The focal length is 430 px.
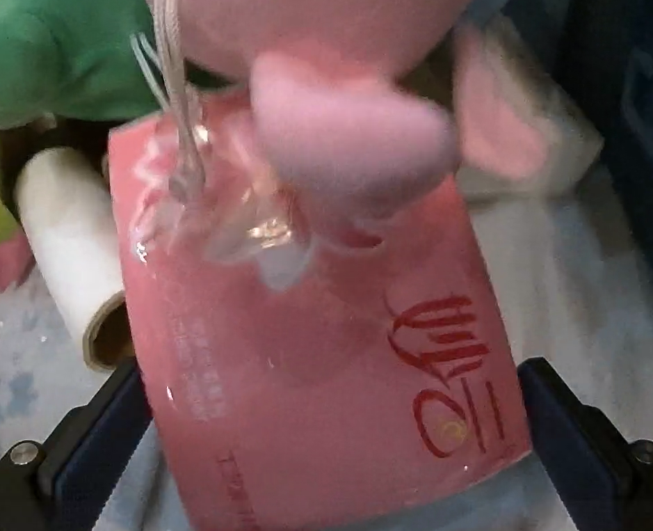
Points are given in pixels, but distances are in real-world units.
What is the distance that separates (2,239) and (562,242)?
0.797ft

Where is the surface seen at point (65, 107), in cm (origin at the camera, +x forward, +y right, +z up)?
(11.5, -8.7, 5.0)

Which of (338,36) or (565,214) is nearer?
(338,36)

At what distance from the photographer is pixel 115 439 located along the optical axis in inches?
3.29

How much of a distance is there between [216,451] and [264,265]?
0.139ft

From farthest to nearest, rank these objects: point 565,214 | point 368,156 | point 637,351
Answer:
point 565,214 → point 637,351 → point 368,156

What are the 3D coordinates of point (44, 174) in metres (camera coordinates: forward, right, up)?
(0.153, -0.122, 0.037)

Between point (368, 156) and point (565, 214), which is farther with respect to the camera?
point (565, 214)

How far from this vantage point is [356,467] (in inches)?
3.28

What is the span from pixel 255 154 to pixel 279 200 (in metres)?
0.012

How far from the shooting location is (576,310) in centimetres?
14.8

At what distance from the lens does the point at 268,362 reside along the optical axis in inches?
3.48

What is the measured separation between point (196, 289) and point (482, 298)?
63 millimetres

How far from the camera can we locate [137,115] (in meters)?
0.138

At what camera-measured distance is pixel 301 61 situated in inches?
2.43

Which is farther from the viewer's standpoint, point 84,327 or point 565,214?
point 565,214

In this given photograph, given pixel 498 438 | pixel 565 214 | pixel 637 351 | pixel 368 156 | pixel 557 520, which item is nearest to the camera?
pixel 368 156

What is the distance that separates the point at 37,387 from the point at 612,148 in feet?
0.884

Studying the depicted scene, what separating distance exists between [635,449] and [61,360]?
0.640 feet

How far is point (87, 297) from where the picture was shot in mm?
120

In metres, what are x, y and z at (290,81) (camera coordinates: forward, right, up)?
(0.060, -0.006, 0.027)

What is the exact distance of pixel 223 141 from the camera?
3.73 inches

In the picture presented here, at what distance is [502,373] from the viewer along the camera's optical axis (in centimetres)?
8.7
